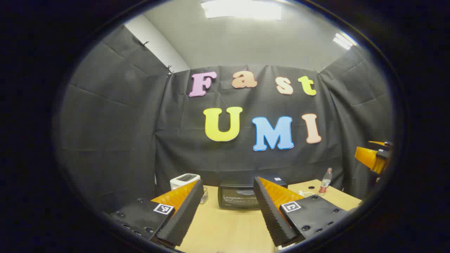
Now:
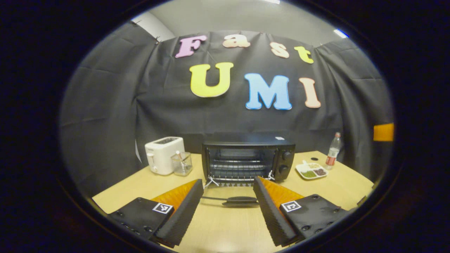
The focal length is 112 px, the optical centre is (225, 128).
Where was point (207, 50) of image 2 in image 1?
[218, 91]
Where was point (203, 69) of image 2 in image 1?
[215, 113]
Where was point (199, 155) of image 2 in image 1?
[214, 188]
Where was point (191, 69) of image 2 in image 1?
[204, 112]
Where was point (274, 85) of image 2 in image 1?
[278, 127]
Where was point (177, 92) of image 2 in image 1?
[193, 134]
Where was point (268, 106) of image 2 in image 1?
[272, 147]
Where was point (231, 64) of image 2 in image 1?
[240, 109]
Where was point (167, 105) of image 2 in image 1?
[184, 144]
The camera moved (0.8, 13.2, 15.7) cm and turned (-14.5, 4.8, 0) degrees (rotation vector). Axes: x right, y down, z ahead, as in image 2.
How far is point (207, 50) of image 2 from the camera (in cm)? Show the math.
Match in image 1: (218, 91)
Lens distortion: too large to triangulate
Depth ≈ 79.2 cm
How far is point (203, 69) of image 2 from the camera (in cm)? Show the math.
Match in image 1: (215, 113)
Lens distortion: too large to triangulate
Depth ≈ 78.2 cm
